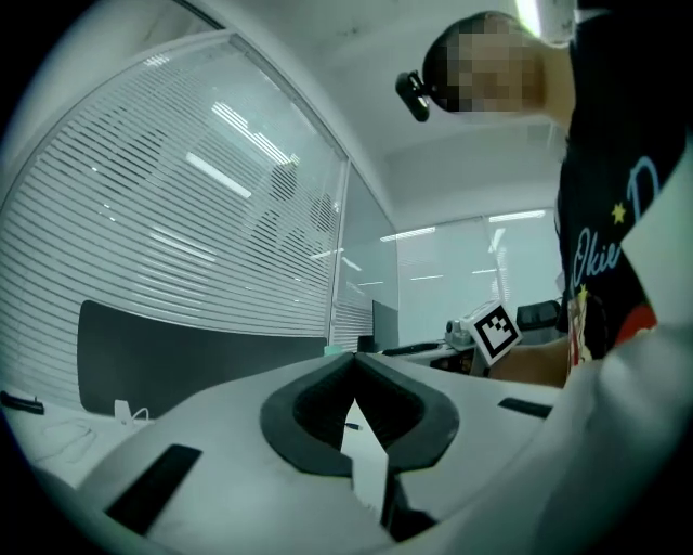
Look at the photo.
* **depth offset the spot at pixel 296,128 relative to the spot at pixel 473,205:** -92 cm
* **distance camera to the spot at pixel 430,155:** 213 cm
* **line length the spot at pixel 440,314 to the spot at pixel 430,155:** 246 cm
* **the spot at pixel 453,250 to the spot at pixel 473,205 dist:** 69 cm
